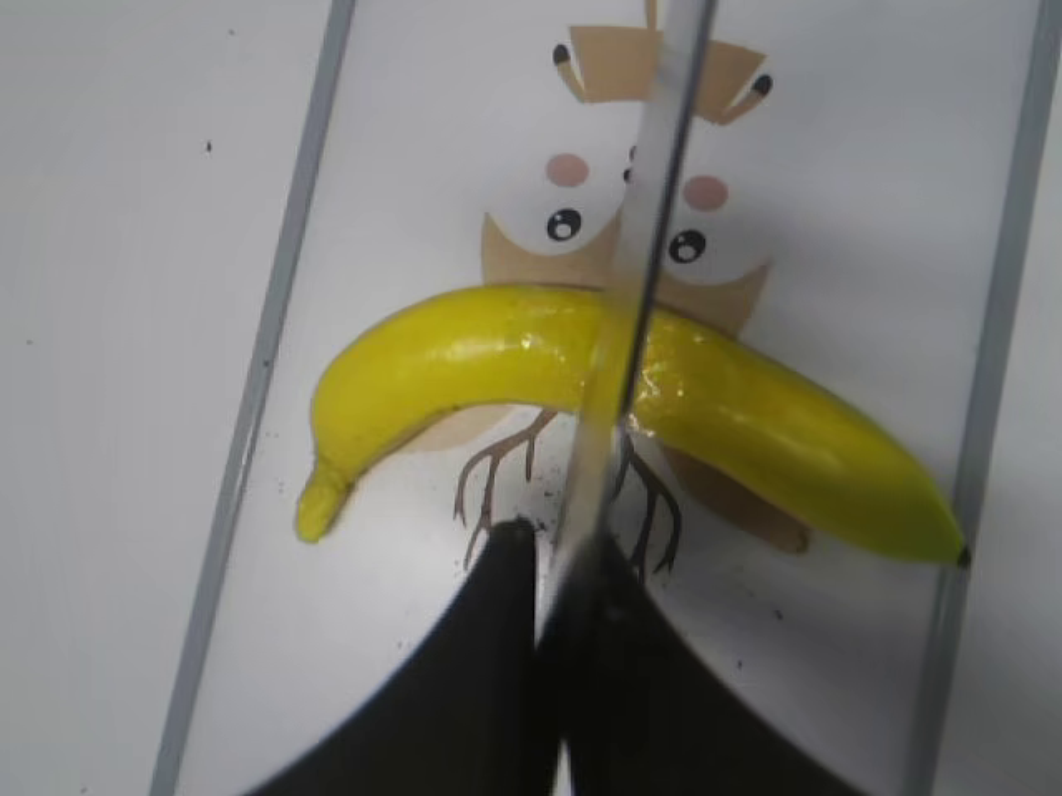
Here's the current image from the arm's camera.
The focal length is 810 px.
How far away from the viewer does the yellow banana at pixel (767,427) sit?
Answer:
21.1 cm.
